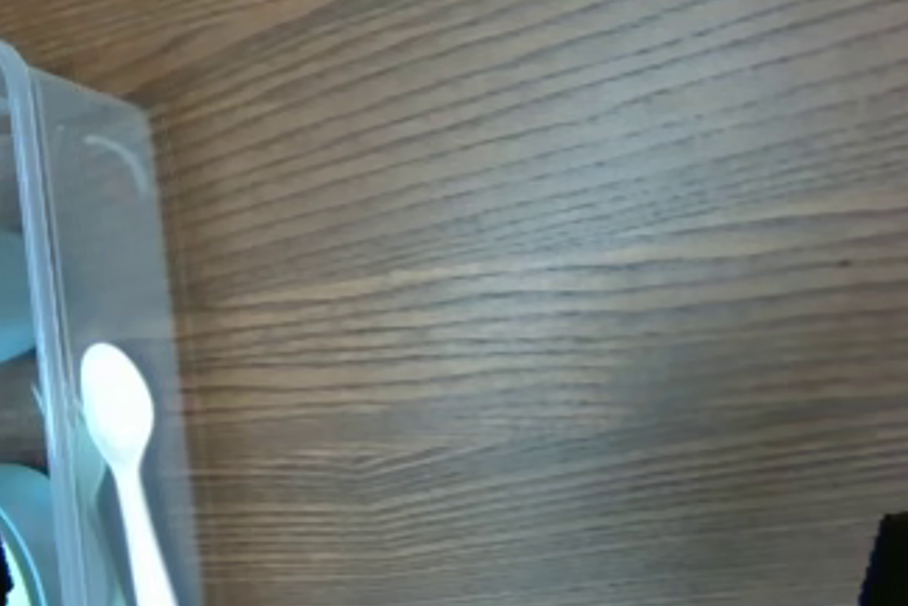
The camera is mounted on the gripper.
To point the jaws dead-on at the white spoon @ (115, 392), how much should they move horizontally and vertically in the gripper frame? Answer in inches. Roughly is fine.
Move the gripper 5 inches left and 6 inches down.
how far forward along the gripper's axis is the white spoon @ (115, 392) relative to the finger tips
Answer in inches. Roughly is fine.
Roughly 10 inches.
